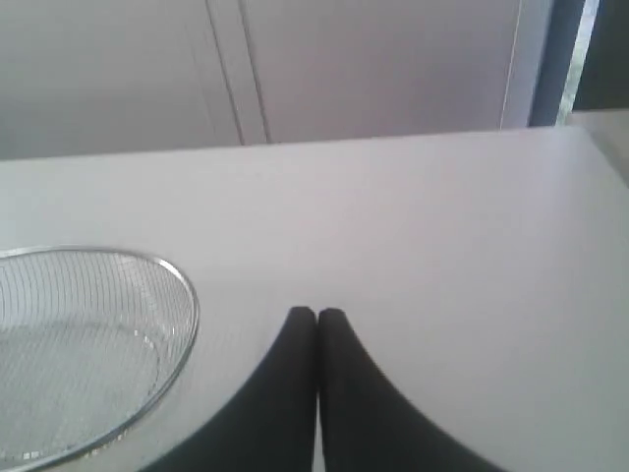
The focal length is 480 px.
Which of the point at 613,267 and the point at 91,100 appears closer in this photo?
the point at 613,267

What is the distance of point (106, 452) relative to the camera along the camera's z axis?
0.360 meters

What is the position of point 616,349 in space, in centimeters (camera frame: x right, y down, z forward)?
(24.0, 10.7, 38.8)

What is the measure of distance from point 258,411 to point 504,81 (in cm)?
108.0

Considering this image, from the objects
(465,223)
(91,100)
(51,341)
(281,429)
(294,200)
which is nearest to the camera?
(281,429)

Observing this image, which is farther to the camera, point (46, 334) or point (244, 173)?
point (244, 173)

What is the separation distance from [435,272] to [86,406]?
1.061ft

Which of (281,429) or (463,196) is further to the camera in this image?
(463,196)

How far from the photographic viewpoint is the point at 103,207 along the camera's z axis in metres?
0.602

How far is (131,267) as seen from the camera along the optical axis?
438 millimetres

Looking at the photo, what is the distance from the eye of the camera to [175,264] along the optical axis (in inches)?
20.13

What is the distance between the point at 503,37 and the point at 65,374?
0.941 metres

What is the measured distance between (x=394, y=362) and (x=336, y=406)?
1.112 ft

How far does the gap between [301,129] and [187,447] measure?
3.488 feet

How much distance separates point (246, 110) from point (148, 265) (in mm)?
706

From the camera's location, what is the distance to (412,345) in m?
0.408

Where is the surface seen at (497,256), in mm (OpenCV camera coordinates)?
(181, 41, 478)

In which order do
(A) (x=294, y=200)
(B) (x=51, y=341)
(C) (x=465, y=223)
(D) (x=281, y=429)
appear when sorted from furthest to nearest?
1. (A) (x=294, y=200)
2. (C) (x=465, y=223)
3. (B) (x=51, y=341)
4. (D) (x=281, y=429)

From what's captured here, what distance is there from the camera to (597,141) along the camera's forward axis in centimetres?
63.1

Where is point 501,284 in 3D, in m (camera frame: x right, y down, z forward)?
(0.174, 0.064, 0.449)

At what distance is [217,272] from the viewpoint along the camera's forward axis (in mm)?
494

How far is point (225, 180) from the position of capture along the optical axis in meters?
0.624

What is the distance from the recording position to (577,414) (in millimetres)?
350
